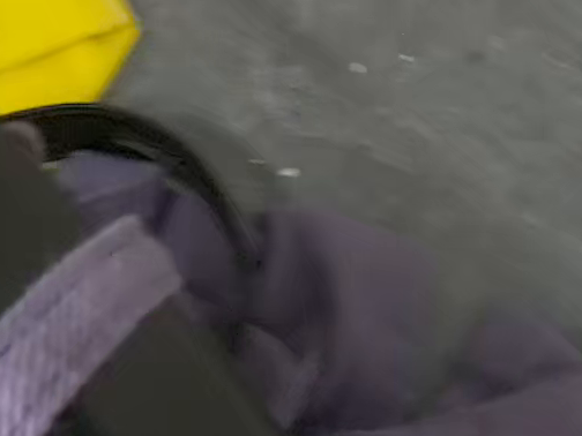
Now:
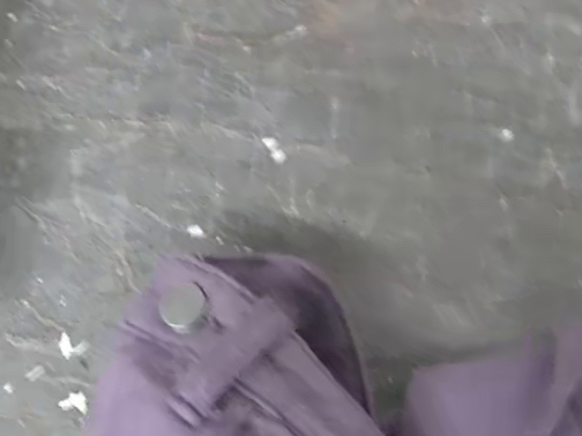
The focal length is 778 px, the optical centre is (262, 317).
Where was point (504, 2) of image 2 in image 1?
out of view
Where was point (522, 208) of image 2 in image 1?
out of view
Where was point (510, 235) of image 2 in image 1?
out of view
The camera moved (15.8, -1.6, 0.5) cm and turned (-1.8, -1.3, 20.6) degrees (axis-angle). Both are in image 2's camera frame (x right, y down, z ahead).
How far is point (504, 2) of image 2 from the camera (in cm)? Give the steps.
Same point in image 1: out of view, so can't triangulate
Estimated depth ≈ 37.8 cm
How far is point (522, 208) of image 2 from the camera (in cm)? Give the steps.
Same point in image 1: out of view, so can't triangulate
Estimated depth ≈ 34.7 cm
